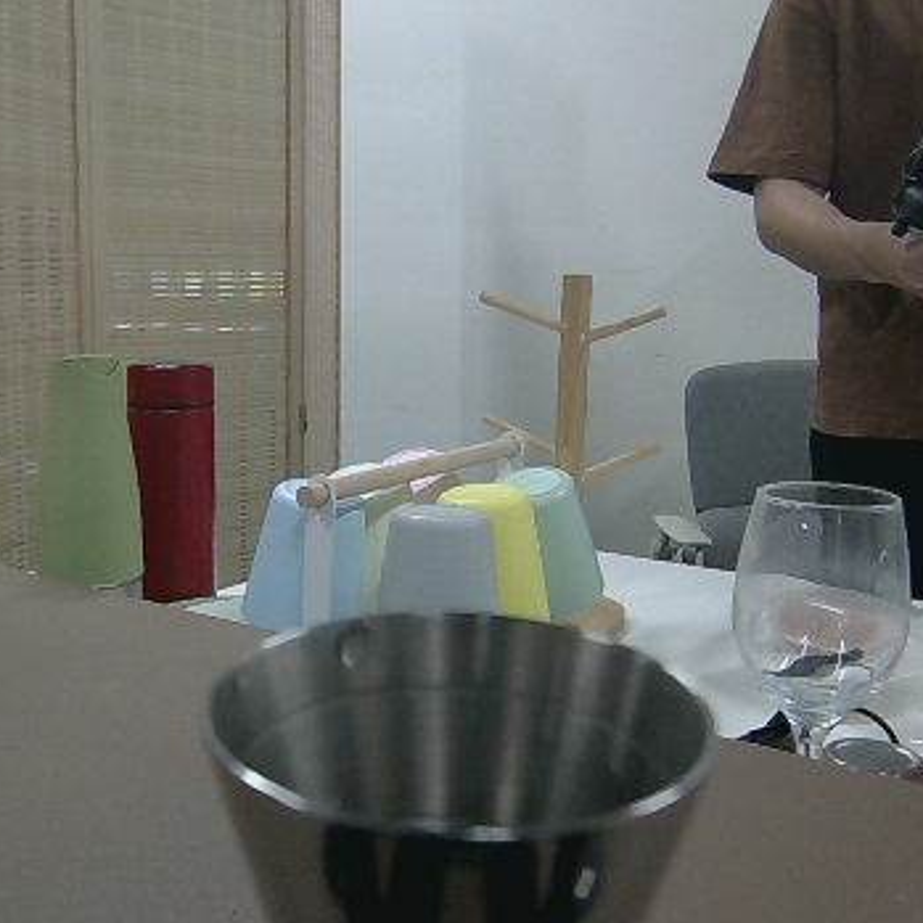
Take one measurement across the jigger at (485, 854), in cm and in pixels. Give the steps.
Actual size ~ 6.5 cm
Opposite edges: (244, 854), (670, 854)
Size in pixels = 670 - 244 = 426 px
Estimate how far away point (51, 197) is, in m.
1.58
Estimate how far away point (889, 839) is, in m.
0.42
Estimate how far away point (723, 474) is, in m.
2.10
